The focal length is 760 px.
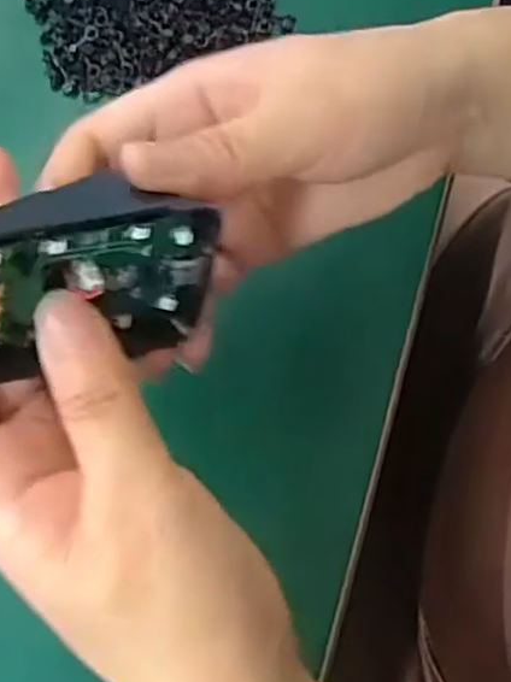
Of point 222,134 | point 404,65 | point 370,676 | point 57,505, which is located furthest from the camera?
point 370,676

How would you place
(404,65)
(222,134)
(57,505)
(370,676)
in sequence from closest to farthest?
(57,505) < (222,134) < (404,65) < (370,676)

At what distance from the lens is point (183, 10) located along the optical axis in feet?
1.162

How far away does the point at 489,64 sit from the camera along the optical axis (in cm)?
24.7

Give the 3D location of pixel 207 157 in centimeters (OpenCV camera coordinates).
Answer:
(-1.3, -4.8, 19.6)

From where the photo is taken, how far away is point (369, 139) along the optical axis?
8.70 inches

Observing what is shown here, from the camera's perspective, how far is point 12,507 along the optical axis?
17.4 centimetres

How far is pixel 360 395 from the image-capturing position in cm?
33.5

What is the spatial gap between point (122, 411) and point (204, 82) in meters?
0.104

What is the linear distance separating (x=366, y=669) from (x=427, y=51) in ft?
1.341

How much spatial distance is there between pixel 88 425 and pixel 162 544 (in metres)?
0.032

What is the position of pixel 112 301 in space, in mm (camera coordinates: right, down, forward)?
(-38, -11, 199)

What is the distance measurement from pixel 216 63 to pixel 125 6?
15.4cm

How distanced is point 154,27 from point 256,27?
0.161ft

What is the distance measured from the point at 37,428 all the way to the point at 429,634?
28.1 cm

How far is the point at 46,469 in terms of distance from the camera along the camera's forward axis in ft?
0.602

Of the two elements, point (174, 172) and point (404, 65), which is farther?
point (404, 65)

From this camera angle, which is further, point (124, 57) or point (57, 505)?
point (124, 57)

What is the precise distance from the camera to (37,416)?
192mm

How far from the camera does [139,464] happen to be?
6.87 inches

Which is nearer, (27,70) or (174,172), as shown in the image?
(174,172)

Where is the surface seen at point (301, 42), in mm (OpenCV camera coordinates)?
(13, -88, 223)

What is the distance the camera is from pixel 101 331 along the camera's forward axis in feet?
0.604
